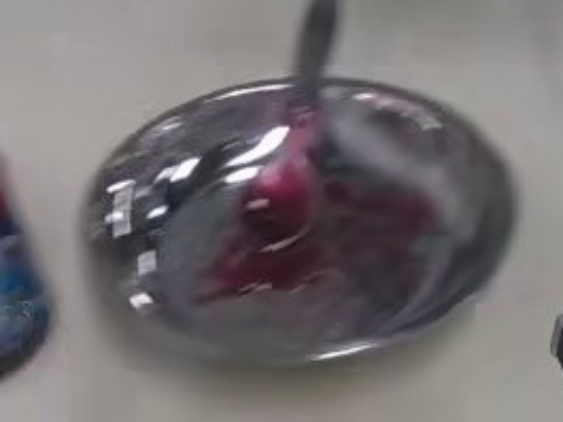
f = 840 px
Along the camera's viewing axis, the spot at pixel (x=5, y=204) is 23 centimeters out.
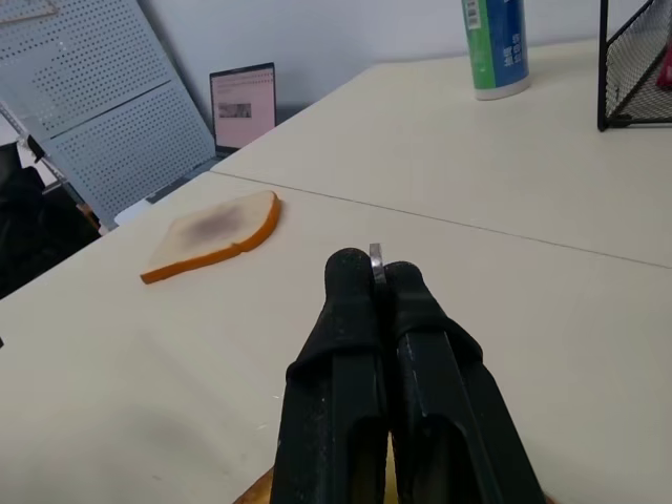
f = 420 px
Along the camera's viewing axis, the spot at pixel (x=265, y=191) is 45 centimeters out.
